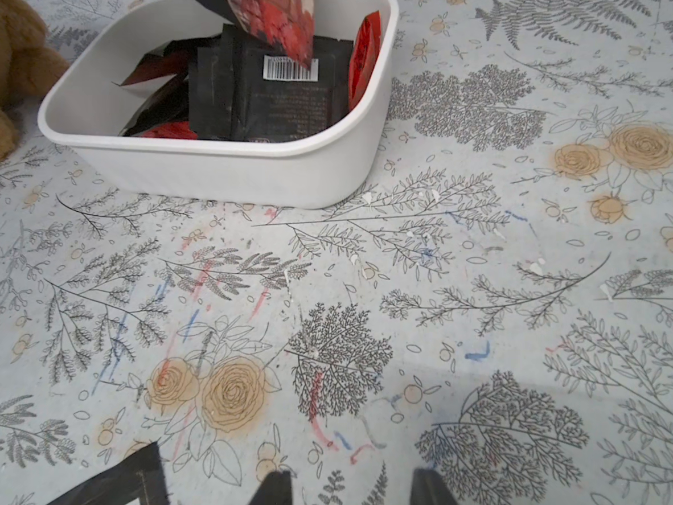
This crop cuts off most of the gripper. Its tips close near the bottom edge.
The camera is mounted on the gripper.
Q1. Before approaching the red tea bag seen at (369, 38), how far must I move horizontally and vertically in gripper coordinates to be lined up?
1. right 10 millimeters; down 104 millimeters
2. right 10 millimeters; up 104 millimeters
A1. 2. right 10 millimeters; up 104 millimeters

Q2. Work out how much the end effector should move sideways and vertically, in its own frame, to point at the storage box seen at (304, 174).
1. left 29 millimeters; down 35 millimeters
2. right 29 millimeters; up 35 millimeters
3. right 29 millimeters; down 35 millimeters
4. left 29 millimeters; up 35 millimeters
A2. 4. left 29 millimeters; up 35 millimeters

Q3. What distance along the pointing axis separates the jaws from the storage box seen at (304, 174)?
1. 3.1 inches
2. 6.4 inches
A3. 2. 6.4 inches

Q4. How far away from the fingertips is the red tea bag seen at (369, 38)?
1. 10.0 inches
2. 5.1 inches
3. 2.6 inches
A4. 1. 10.0 inches

